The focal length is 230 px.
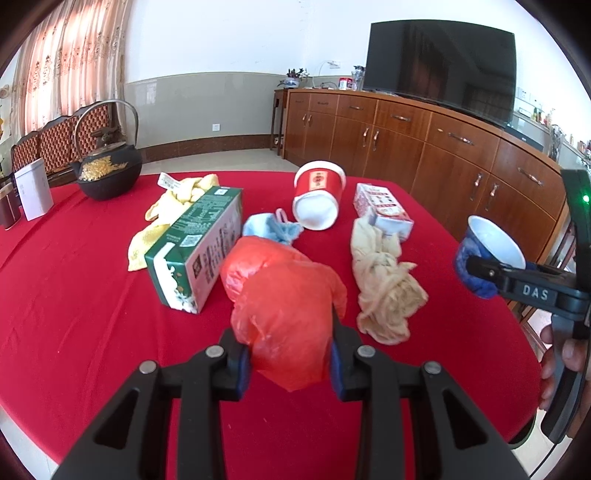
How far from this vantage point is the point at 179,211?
235 mm

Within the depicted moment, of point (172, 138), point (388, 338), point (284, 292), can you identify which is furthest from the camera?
point (172, 138)

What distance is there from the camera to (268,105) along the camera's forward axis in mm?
2248

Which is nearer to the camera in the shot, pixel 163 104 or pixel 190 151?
pixel 163 104

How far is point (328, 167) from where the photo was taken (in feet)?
0.924

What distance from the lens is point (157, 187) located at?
1.194 ft

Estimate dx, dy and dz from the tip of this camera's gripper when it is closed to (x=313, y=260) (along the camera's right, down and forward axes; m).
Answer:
(0.025, -0.025, 0.096)

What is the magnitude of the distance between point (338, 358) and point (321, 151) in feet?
5.922

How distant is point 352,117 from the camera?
4.158 feet

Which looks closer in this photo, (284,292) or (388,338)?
(284,292)

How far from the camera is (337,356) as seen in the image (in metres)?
0.077

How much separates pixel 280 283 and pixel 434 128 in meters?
1.178

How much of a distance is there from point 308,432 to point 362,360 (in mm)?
75

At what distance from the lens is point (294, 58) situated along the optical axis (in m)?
1.954

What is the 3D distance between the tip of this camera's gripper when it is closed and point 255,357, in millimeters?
50

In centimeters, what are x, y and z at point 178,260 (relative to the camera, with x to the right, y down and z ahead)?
(-7.2, 0.6, 13.4)

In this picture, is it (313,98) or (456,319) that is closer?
(456,319)

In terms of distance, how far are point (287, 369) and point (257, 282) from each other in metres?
0.039

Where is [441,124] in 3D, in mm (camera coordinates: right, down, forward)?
(726, -606, 767)

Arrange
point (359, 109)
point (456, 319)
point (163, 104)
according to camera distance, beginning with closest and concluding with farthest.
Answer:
point (456, 319)
point (359, 109)
point (163, 104)

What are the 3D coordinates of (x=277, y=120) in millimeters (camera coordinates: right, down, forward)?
(-131, -1482, 2244)

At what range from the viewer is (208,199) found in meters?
0.206

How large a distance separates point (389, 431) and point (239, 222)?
0.228m

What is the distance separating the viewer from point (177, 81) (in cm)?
163.2

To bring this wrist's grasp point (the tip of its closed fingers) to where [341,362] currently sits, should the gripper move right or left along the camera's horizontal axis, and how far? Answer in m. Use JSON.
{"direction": "right", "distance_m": 0.019}

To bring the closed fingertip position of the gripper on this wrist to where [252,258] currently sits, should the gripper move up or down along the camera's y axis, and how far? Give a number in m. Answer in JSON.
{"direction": "up", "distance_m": 0.031}

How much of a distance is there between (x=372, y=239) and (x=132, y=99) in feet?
8.716
